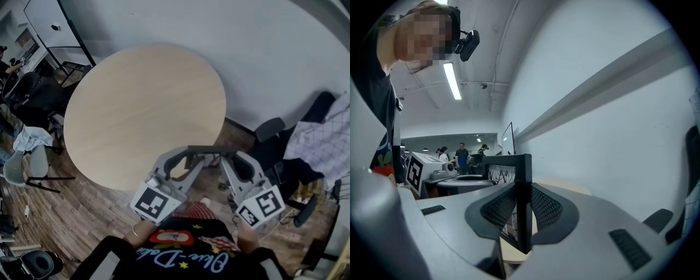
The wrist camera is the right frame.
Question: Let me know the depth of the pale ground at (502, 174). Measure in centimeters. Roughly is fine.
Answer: Approximately 12 centimetres

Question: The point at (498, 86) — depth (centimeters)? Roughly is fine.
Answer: Approximately 204 centimetres

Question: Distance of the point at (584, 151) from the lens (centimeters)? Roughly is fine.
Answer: Approximately 60 centimetres

